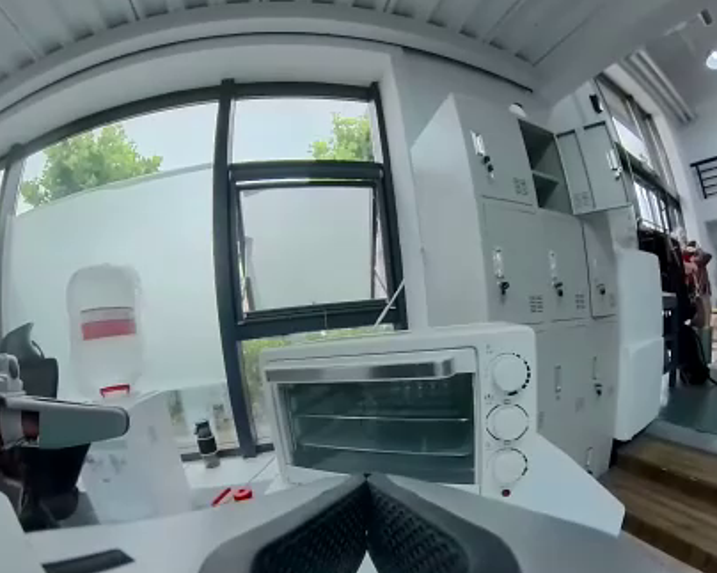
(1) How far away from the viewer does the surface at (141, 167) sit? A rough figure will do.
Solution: Roughly 132 centimeters.
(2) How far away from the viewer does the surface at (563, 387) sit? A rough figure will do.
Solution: Roughly 85 centimeters.
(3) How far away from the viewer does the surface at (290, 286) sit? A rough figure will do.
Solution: Roughly 149 centimeters.
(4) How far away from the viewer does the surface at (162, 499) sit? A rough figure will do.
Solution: Roughly 62 centimeters.
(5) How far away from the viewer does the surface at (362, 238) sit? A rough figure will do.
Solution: Roughly 164 centimeters.
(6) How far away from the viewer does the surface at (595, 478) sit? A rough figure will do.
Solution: Roughly 86 centimeters.
